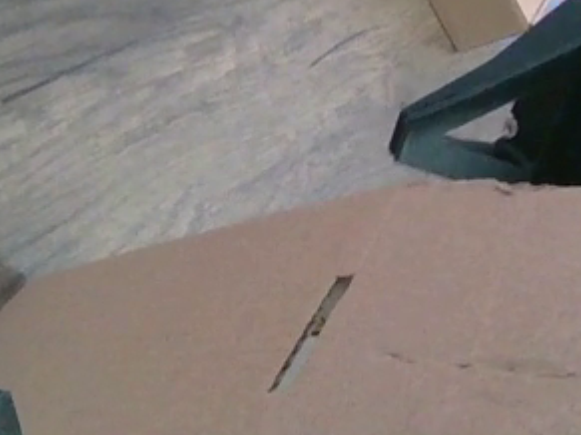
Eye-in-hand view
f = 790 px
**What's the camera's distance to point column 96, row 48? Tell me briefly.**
Somewhere near 342 mm.

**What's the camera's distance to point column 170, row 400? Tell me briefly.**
Somewhere near 165 mm.

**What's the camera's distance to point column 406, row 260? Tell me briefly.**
Somewhere near 160 mm.

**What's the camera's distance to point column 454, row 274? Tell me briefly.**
Somewhere near 150 mm.

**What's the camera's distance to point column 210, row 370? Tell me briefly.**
Somewhere near 166 mm.

